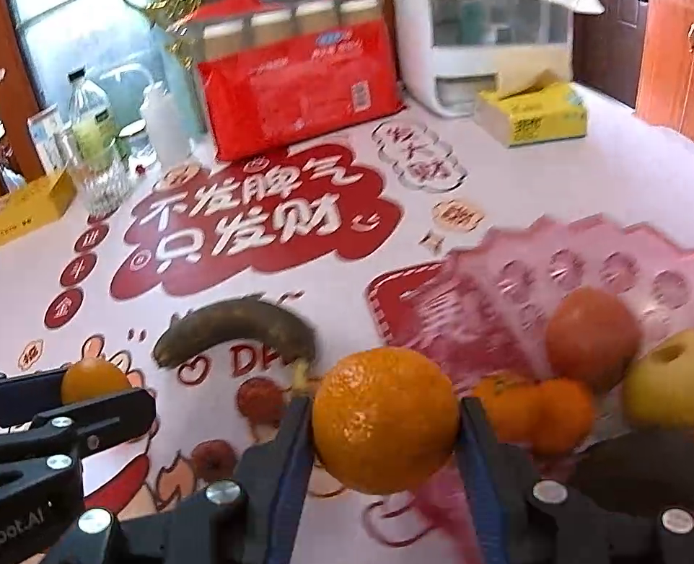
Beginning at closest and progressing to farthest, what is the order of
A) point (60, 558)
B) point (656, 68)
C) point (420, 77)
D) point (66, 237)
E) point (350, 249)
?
point (60, 558) < point (350, 249) < point (66, 237) < point (420, 77) < point (656, 68)

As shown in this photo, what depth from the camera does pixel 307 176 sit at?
0.533 metres

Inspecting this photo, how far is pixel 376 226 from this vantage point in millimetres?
432

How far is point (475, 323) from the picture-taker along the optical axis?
272mm

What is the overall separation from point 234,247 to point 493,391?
1.025 ft

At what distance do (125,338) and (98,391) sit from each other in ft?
0.799

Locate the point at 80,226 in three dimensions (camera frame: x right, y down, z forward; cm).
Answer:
(-38.7, -8.2, 55.1)

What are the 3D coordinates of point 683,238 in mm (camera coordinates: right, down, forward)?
(345, -48, 356)

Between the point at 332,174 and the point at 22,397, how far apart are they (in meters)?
0.445

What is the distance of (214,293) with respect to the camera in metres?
0.393

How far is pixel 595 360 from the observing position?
223mm

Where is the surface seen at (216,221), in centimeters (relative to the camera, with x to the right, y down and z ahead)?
(-15.0, -7.0, 48.7)

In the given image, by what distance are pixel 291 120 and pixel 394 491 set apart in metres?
0.561

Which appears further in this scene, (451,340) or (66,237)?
(66,237)

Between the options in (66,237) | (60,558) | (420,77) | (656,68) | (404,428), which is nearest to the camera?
(60,558)

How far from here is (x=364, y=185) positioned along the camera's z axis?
49.6cm

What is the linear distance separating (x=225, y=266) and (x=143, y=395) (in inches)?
11.02

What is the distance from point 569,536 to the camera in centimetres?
6.0

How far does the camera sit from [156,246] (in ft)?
1.542

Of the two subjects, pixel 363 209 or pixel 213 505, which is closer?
pixel 213 505

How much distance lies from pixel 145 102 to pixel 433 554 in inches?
26.85

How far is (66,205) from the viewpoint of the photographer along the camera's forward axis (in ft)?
1.986
